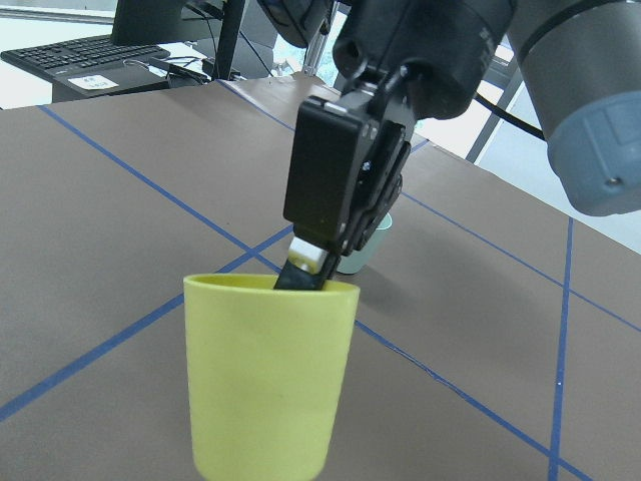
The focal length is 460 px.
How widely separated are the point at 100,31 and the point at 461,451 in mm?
1348

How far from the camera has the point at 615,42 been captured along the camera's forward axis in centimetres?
25.4

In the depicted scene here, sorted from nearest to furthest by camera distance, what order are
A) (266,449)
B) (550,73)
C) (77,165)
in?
(266,449), (550,73), (77,165)

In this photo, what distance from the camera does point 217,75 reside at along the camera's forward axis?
1112 millimetres

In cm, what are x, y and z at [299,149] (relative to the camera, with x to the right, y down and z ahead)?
(-0.8, -3.8, 19.2)

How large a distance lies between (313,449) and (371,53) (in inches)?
7.35

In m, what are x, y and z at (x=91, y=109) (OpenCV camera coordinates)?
(-0.352, -0.204, 0.715)

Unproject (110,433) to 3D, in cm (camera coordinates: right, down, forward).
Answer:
(-15.6, 14.2, 34.4)

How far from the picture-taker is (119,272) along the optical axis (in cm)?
47.4

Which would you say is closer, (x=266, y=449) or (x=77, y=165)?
(x=266, y=449)

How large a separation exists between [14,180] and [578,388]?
729mm

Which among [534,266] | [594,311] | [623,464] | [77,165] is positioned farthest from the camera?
[534,266]

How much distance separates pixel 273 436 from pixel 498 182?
1071 mm

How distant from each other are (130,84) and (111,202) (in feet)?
1.586

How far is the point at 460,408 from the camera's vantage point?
49.2cm

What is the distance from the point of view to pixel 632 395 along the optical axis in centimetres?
62.8

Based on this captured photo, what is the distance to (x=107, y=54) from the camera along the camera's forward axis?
3.677 feet

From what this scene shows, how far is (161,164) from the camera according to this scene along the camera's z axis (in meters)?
0.663

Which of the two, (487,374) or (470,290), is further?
(470,290)

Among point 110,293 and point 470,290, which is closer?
point 110,293

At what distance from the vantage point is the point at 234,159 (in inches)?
29.77

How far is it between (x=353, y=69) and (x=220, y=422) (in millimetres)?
184

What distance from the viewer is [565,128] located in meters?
0.270
